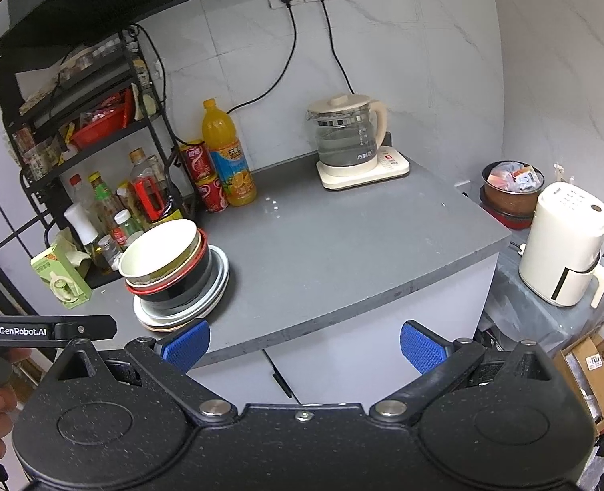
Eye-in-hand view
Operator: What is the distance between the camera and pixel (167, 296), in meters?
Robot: 0.417 m
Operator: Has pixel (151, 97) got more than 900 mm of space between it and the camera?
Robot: no
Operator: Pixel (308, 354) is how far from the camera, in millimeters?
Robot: 486 mm
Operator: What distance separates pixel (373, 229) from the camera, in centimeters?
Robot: 55.2 cm
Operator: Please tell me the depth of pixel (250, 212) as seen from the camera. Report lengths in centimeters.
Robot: 71.4 cm
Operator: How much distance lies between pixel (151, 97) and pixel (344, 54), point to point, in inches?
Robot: 19.5 in
